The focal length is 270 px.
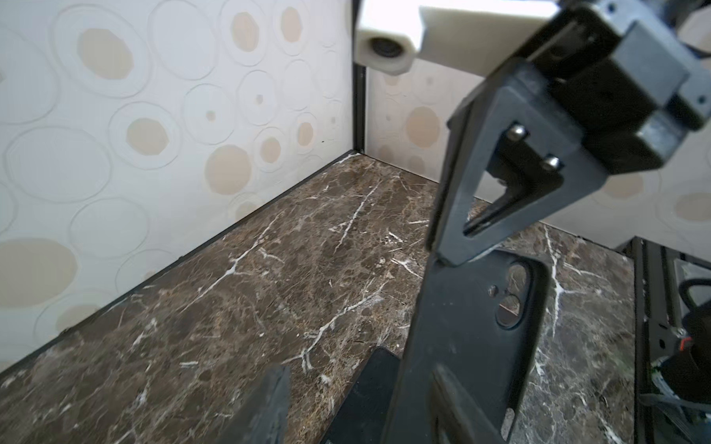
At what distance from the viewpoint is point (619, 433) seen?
31.8cm

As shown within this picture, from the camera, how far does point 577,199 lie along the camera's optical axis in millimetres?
123

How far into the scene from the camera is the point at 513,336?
157 millimetres

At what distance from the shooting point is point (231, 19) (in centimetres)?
47.7

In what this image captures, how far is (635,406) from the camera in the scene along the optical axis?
1.114 ft

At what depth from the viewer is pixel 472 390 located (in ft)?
0.519

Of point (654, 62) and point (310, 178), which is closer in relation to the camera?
point (654, 62)

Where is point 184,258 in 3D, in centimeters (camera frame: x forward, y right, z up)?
(54.4, -35.1, -7.0)

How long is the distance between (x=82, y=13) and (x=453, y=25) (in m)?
0.475

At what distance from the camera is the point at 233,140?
566 mm

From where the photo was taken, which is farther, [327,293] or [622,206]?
[622,206]

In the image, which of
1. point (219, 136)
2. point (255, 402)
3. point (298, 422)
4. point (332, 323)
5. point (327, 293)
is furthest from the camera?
point (219, 136)

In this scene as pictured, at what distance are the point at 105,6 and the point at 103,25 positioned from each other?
22 mm

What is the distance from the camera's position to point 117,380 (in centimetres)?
36.9

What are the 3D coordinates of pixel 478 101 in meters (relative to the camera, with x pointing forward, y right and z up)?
(0.132, 0.061, 0.056)

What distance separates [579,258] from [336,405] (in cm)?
51.8

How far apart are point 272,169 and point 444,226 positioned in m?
0.612

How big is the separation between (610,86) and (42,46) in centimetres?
54.8

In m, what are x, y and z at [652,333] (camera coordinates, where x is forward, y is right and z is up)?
(0.395, 0.449, -0.158)

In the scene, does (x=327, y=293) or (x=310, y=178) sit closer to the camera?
(x=327, y=293)

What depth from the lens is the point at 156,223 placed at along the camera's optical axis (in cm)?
50.4

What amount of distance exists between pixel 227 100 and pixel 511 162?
1.777 ft

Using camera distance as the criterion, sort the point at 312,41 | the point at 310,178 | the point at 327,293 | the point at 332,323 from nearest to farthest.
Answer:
the point at 332,323 < the point at 327,293 < the point at 312,41 < the point at 310,178
